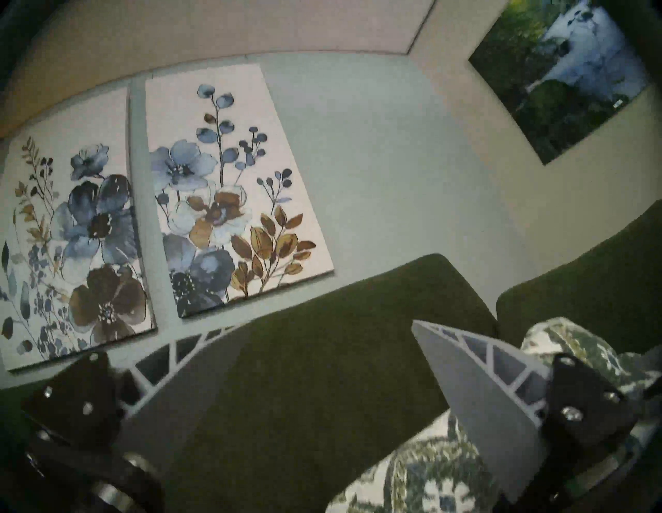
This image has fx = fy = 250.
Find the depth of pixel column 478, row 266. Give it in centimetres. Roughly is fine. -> About 126 centimetres.
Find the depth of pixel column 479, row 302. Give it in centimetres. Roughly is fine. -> About 68 centimetres.
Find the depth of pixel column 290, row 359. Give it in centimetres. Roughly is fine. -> About 54 centimetres.
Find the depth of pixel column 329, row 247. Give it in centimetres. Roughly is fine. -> About 108 centimetres.
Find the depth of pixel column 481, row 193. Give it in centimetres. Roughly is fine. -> About 142 centimetres.
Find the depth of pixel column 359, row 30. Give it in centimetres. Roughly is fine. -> About 143 centimetres.
